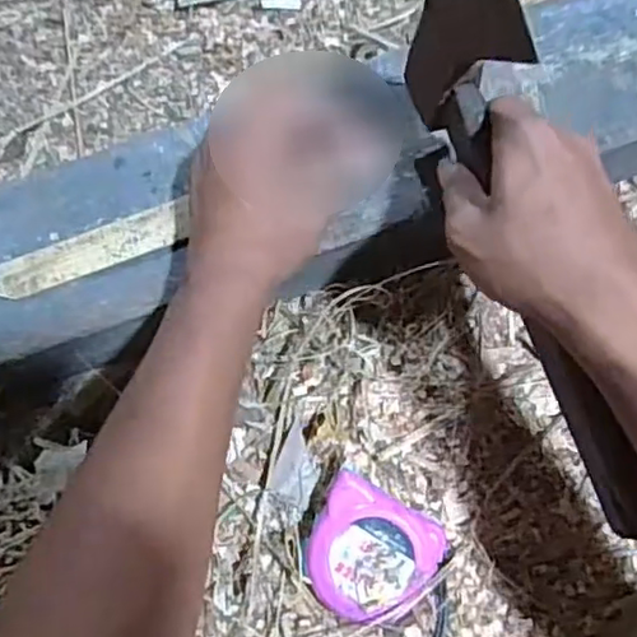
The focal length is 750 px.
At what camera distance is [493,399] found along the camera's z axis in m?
0.48

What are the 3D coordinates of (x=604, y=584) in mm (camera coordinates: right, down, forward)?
(180, 167, 464)

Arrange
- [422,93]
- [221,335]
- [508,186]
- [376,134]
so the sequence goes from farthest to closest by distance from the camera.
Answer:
1. [376,134]
2. [422,93]
3. [221,335]
4. [508,186]

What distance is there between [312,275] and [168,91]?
0.594ft

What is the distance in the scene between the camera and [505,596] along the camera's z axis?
456mm

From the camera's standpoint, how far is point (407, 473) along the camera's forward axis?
474 mm

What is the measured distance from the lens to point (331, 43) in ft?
1.81

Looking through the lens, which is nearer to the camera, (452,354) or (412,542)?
(412,542)

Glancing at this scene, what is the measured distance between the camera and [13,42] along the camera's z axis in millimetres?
565

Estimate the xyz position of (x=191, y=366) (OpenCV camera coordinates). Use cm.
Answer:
(-5.6, 2.1, 33.3)

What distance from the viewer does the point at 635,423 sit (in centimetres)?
29.4

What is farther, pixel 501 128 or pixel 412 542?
pixel 412 542

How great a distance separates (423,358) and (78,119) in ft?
0.99

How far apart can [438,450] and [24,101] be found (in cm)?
38.7

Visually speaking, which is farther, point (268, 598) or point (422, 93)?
point (268, 598)

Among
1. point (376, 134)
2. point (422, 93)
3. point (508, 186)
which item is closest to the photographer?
point (508, 186)

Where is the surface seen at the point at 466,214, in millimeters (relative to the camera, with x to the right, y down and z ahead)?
(67, -47, 340)

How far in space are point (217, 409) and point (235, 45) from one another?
32.9 centimetres

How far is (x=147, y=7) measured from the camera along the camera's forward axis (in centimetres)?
57.2

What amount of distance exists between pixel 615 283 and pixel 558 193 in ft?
0.15

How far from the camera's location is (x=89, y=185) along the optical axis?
465 millimetres

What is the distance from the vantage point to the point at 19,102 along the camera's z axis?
0.56 metres

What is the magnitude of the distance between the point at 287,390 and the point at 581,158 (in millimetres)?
236
